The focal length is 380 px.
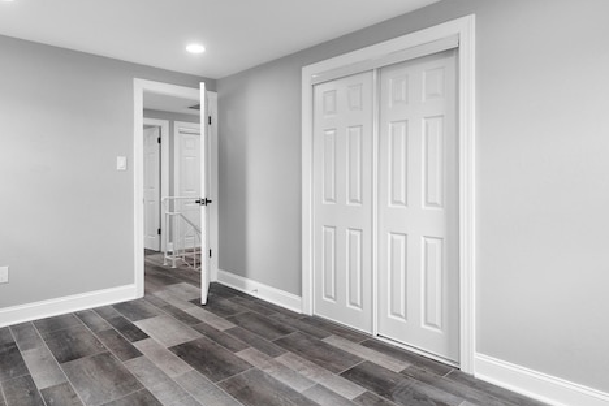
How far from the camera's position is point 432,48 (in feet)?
8.44

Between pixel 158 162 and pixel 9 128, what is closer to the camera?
pixel 9 128

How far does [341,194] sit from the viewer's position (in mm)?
3208

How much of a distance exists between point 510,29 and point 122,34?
2.75m

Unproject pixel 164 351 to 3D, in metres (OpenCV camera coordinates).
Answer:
(-0.99, 1.04, 2.62)

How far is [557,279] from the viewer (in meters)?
2.20

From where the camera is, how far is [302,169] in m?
3.44

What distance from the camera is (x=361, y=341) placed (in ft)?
9.67

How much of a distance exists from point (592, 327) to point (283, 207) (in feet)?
7.81

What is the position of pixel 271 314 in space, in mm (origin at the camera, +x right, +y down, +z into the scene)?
(-316, 1001, 3464)

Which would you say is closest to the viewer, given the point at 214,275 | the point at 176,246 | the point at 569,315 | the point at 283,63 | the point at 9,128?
the point at 569,315

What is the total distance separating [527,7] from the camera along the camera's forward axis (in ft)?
7.30

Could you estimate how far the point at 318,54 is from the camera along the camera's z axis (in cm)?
330

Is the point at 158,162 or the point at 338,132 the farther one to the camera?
the point at 158,162

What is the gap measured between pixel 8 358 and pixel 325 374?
212cm

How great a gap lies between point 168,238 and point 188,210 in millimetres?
579

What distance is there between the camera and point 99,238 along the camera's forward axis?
349cm

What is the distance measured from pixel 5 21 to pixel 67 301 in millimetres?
2353

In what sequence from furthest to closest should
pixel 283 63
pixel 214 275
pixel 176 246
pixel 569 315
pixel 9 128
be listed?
pixel 176 246 > pixel 214 275 > pixel 283 63 > pixel 9 128 > pixel 569 315

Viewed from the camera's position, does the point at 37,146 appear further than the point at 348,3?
Yes

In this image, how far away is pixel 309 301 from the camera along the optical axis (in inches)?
137

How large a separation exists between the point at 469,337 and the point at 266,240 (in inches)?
79.5

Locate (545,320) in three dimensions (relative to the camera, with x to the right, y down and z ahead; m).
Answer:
(1.30, 0.64, 2.24)
